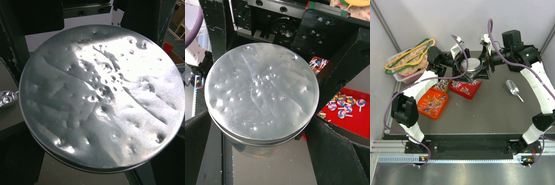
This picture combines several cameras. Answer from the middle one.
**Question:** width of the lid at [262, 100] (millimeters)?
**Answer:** I'd say 80 millimeters.

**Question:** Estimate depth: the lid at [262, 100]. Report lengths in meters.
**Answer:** About 0.102 meters from the camera.

